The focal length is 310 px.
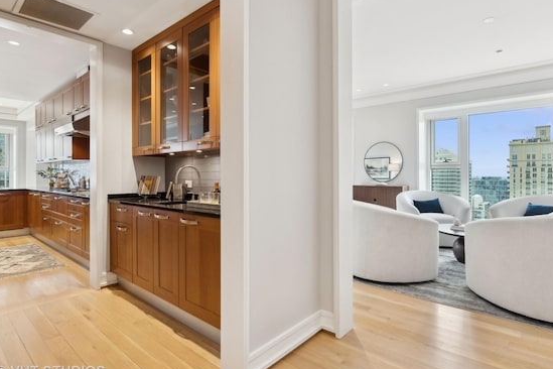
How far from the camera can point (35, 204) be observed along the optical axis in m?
5.37

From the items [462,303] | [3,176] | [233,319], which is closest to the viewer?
[233,319]

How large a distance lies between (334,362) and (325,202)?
101 centimetres

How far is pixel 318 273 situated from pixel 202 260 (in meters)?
0.83

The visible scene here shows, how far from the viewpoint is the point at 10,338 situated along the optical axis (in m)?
2.23

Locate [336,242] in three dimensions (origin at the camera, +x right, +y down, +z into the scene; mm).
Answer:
(428, 406, 2181)

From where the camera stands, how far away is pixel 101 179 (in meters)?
3.15

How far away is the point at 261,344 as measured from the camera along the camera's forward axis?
1812 millimetres

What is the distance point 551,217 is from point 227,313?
244cm

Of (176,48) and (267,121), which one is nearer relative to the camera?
(267,121)

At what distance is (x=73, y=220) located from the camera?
393 centimetres

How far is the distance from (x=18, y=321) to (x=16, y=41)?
2.86m

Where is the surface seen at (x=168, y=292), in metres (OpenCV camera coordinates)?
(-0.84, 0.84, 2.46)

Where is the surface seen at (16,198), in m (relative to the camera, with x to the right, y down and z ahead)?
(-4.71, 0.24, 5.76)

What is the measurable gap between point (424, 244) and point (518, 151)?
3.44 meters

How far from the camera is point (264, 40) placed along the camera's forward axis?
5.92 feet

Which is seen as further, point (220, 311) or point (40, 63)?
point (40, 63)

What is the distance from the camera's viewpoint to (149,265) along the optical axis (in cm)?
267

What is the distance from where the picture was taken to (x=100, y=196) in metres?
3.16

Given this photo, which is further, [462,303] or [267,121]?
[462,303]

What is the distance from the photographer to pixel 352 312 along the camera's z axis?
2.30 m

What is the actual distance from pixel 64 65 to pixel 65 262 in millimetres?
2578

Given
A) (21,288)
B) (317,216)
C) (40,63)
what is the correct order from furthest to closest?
(40,63) → (21,288) → (317,216)
